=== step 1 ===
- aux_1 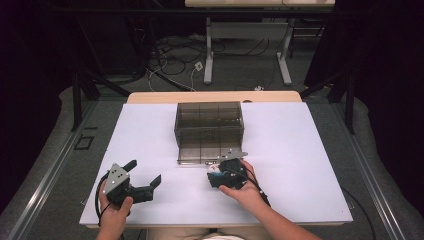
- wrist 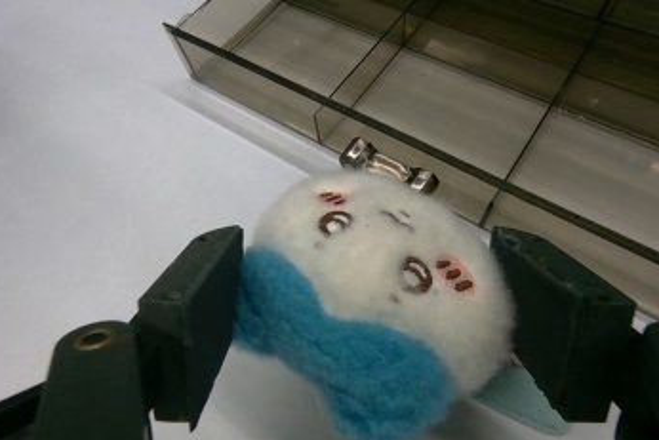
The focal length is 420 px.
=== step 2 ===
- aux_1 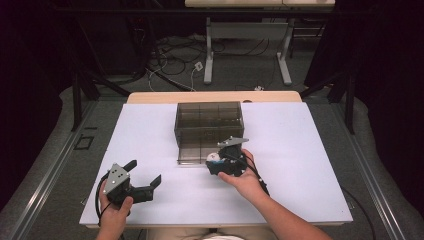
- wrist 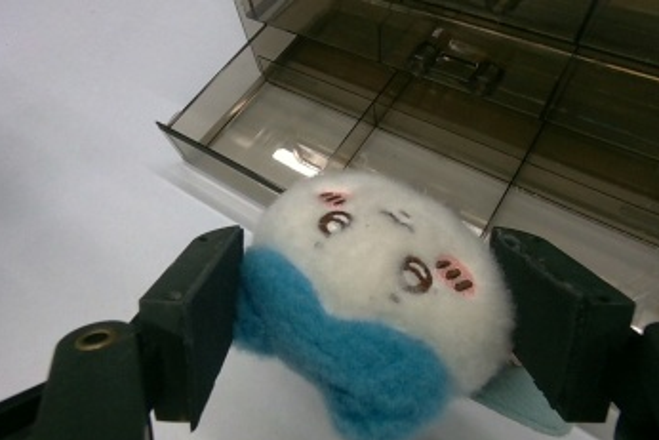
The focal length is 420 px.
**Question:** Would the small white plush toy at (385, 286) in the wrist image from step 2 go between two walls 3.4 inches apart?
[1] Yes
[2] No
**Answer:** [1] Yes

